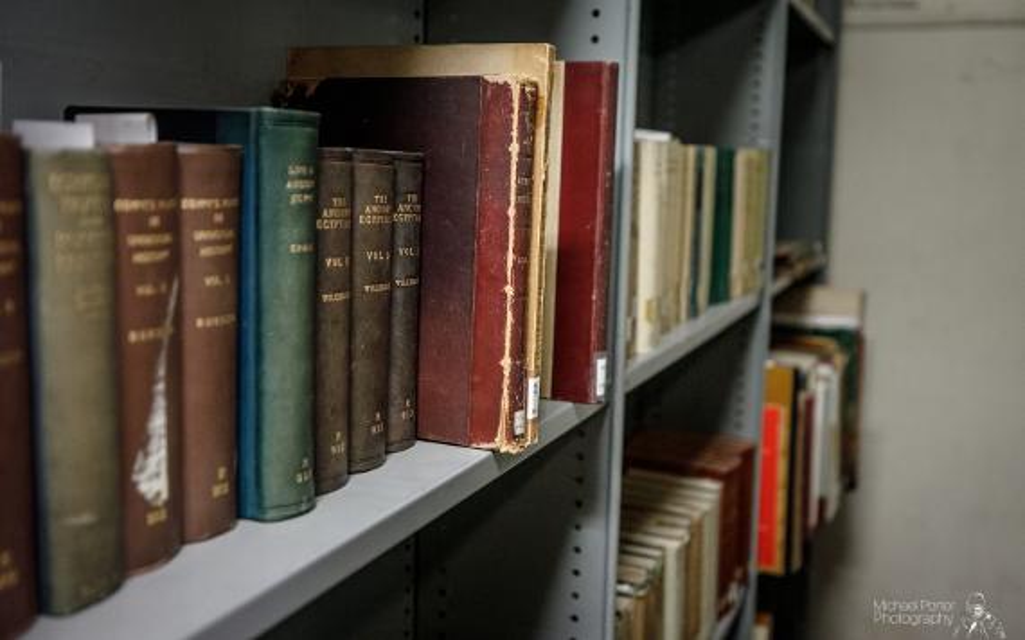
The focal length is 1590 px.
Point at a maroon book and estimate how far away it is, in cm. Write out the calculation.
Pixel: (459, 238)
Opposite edges: (430, 80), (495, 446)
Size in the image = √((495 − 430)² + (446 − 80)²) = 372 px
True size ≈ 27.1 cm
Distance from the camera = focal length × true size ÷ size in the image = 1590 × 27.1 ÷ 372 = 115.8 cm
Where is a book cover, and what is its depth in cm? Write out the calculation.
Pixel: (207, 335)
Opposite edges: (207, 536), (211, 144)
Size in the image = √((211 − 207)² + (536 − 144)²) = 392 px
True size ≈ 23.1 cm
Distance from the camera = focal length × true size ÷ size in the image = 1590 × 23.1 ÷ 392 = 93.7 cm
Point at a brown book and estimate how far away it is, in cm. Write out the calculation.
Pixel: (148, 347)
Opposite edges: (144, 146), (151, 563)
Size in the image = √((151 − 144)² + (563 − 146)²) = 417 px
True size ≈ 23.4 cm
Distance from the camera = focal length × true size ÷ size in the image = 1590 × 23.4 ÷ 417 = 89.2 cm
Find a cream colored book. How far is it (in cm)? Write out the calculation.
Pixel: (463, 65)
Opposite edges: (409, 47), (534, 439)
Size in the image = √((534 − 409)² + (439 − 47)²) = 411 px
True size ≈ 30.9 cm
Distance from the camera = focal length × true size ÷ size in the image = 1590 × 30.9 ÷ 411 = 119.5 cm
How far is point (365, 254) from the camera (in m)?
1.06
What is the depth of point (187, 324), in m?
0.92
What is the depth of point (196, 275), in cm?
92.3
